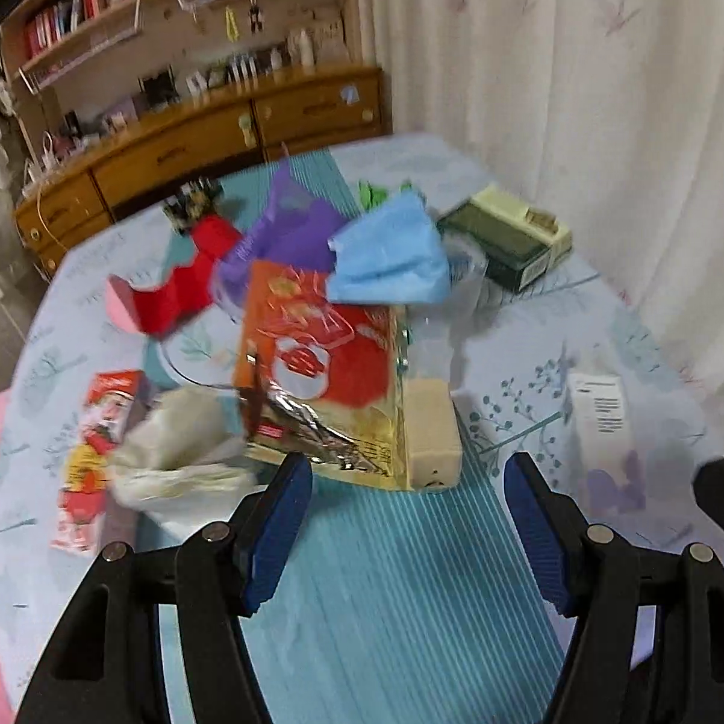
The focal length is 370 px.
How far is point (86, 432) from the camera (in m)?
0.178
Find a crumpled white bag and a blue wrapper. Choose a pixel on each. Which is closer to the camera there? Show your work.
Crumpled white bag: pixel (182, 447), depth ≈ 14.3 cm
Blue wrapper: pixel (393, 260), depth ≈ 21.5 cm
Comparison: 14.3 < 21.5
Answer: crumpled white bag
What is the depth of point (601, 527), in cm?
7.3
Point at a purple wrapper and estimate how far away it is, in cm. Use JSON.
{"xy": [291, 230], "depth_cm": 25.0}
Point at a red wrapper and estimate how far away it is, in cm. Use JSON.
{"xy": [176, 287], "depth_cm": 29.8}
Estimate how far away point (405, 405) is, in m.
0.192
